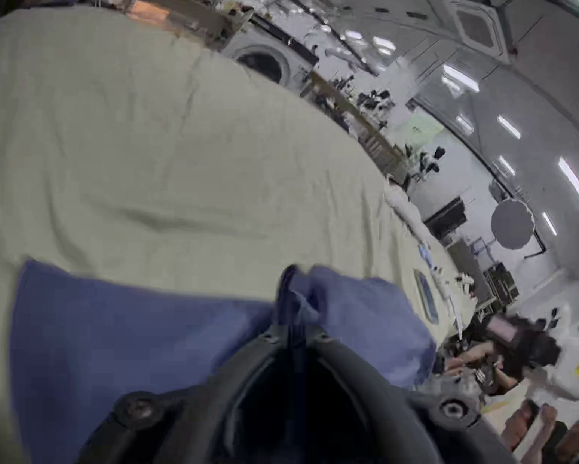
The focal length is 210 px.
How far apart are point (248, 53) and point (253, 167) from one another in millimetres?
1340

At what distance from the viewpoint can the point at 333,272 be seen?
256mm

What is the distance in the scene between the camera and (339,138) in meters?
0.864

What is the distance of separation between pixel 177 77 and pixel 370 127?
73.39 inches

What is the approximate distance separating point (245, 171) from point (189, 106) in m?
0.147

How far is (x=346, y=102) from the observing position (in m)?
1.489

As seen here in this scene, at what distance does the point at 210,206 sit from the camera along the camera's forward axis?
0.197 metres

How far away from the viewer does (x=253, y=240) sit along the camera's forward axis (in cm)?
21.1

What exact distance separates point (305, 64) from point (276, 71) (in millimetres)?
206

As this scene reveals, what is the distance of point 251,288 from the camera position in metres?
0.179

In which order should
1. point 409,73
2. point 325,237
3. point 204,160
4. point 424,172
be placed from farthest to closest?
point 409,73
point 424,172
point 325,237
point 204,160

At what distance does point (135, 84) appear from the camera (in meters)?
0.208

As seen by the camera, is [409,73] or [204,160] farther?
[409,73]

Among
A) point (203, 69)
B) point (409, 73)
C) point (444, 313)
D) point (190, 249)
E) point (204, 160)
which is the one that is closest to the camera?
point (190, 249)

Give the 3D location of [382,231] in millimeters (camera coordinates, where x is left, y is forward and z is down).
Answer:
(-227, 491, -1)

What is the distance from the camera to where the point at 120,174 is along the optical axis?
14.3 cm

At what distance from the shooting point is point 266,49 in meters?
1.053

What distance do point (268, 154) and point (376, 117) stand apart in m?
4.784

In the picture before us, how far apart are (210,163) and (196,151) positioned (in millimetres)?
25

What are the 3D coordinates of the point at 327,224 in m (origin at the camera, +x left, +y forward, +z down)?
(-0.060, 0.332, -0.011)

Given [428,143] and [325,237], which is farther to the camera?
[428,143]

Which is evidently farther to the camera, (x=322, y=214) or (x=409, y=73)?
(x=409, y=73)

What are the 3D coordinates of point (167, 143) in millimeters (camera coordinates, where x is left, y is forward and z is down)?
(137, 200, -97)
